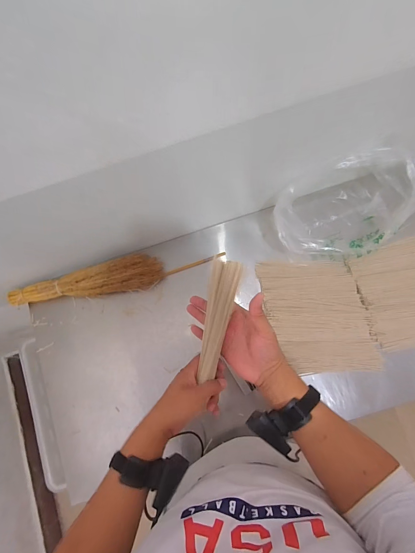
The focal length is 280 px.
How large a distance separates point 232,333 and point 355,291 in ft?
1.45

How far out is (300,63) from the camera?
654 millimetres

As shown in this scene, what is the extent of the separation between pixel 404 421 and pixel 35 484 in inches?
76.40

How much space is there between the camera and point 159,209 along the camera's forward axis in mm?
737

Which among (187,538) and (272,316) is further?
(272,316)

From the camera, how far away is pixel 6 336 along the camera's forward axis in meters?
1.39

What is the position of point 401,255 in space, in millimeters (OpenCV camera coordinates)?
(508, -50, 730)

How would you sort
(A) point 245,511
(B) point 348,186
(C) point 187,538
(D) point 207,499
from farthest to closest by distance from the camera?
(B) point 348,186 → (D) point 207,499 → (A) point 245,511 → (C) point 187,538

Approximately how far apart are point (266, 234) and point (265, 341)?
1.515ft

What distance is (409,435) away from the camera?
1364mm

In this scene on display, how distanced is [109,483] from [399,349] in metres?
0.71

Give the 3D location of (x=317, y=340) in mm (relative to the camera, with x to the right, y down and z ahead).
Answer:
(282, 166, 692)

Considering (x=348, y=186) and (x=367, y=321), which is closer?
(x=367, y=321)

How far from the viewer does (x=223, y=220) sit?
0.81m

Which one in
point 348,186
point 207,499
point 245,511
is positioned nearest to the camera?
point 245,511

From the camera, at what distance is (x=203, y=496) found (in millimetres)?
327

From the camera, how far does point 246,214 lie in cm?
80.0

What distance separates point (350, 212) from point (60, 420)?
949mm

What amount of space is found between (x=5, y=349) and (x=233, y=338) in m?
1.44

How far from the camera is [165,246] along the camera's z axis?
33.13 inches

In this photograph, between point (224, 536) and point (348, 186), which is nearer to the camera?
point (224, 536)

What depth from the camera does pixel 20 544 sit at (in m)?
1.01

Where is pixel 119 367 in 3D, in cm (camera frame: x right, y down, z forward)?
(-23.5, 24.4, 72.4)
